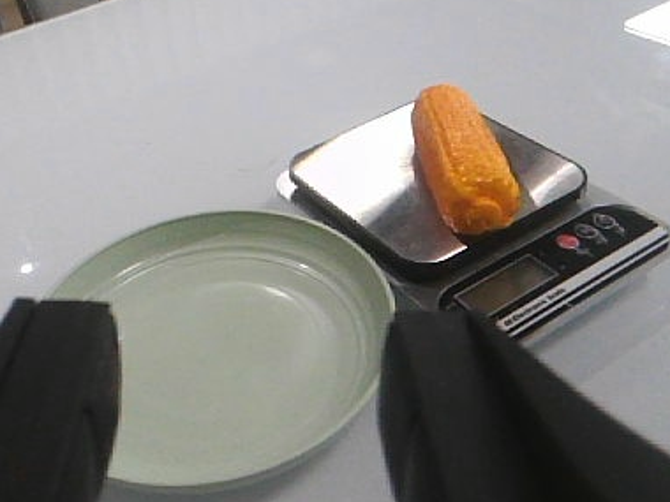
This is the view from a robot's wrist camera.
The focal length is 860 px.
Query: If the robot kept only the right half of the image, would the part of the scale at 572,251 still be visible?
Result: yes
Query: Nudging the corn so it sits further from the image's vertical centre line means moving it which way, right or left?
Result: right
